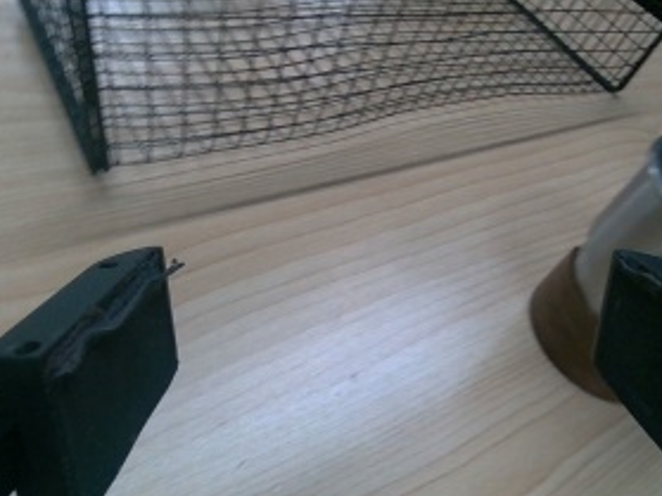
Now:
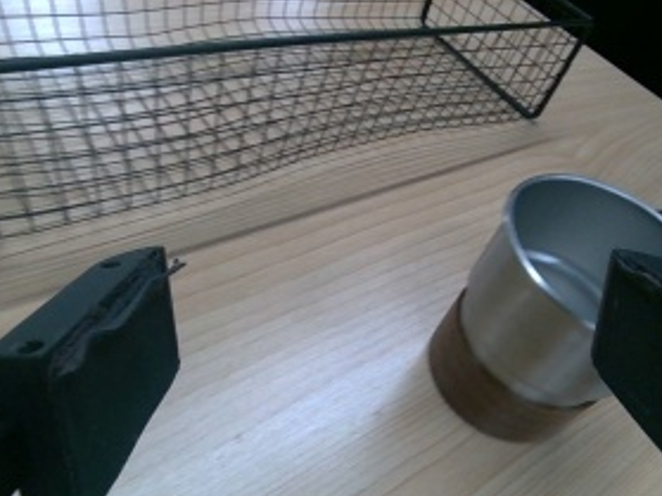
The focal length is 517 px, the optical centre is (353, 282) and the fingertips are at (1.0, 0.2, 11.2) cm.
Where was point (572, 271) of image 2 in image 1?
out of view
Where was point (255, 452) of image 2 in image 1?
[371, 391]
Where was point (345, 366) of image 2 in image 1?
[451, 316]
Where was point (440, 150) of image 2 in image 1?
[527, 116]
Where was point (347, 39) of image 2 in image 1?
out of view
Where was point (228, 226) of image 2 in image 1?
[329, 173]
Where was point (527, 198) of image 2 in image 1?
out of view
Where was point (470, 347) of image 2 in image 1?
[587, 304]
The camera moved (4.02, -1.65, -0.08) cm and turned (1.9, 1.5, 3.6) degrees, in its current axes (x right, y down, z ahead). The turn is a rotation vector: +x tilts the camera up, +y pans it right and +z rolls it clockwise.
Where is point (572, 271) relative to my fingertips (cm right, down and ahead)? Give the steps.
Same point in image 1: out of view, so can't triangulate
Estimated depth ≈ 22.2 cm
Right of the camera = (x - centre x) × depth / focal length = (572 - 353) × 22.2 / 517 = 9.4 cm
Down from the camera = (y - centre y) × depth / focal length = (271 - 282) × 22.2 / 517 = -0.5 cm
Offset = (right, down, depth) - fingertips = (9.4, -0.5, 22.2) - (1.0, 0.2, 11.2) = (8.4, -0.7, 11.0) cm
Between the fingers? no
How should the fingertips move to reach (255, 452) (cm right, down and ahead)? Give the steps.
Same point in image 1: (371, 391)
Lens distortion: small
With the camera's turn undone = (371, 391) rotated by (-1.9, -1.5, -3.6) degrees = (365, 408)
Parallax in x = 365 - 255 = 110 px
Pixels from centre = 365 - 353 = 12 px
Depth = (focal length × move right - pixels from centre × move ahead) / parallax = (517 × 4.02 - 12 × (-0.08)) / 110 = (2078.34 - (-0.96)) / 110 = 2079.3 / 110 = 18.9 cm
Right of the camera = (x - centre x) × depth / focal length = (255 - 353) × 18.9 / 517 = -3.6 cm
Down from the camera = (y - centre y) × depth / focal length = (452 - 282) × 18.9 / 517 = 6.2 cm
Offset = (right, down, depth) - fingertips = (-3.6, 6.2, 18.9) - (1.0, 0.2, 11.2) = (-4.6, 6.0, 7.7) cm
Between the fingers? no
